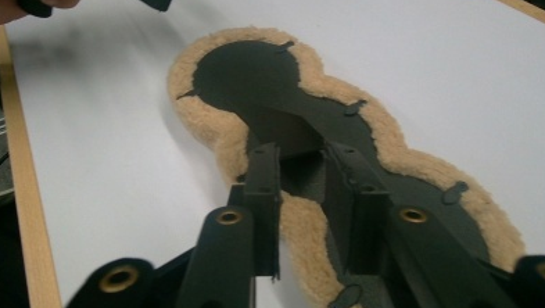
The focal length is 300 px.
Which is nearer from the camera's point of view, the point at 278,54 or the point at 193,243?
the point at 193,243

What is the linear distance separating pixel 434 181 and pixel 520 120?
5.54 inches

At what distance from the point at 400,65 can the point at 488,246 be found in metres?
0.190

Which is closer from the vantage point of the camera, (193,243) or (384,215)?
(384,215)

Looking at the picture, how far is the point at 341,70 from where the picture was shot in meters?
0.291

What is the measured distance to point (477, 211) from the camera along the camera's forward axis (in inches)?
6.88

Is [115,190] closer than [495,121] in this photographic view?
Yes

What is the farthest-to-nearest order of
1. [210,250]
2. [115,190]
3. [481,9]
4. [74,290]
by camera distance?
[481,9] → [115,190] → [74,290] → [210,250]

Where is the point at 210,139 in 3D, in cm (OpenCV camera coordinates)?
(-4.5, -1.1, 21.9)

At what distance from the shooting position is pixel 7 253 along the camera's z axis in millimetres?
254

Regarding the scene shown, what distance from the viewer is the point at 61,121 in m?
0.255

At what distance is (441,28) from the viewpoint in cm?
33.0

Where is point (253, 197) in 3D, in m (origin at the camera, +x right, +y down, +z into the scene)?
(-0.005, 0.011, 0.076)

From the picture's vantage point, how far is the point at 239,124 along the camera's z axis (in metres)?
0.214

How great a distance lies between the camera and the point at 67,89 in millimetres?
276

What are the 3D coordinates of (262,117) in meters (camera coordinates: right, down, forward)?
(-0.007, -0.027, 0.219)

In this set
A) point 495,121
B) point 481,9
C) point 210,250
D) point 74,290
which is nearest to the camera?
point 210,250

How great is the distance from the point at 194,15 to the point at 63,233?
257 millimetres

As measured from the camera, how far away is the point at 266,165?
0.091 m

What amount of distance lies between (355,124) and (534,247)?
14.1 cm

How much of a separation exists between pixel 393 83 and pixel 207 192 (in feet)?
0.644

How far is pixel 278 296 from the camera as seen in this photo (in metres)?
0.181

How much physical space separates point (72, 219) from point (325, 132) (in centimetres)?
18.4
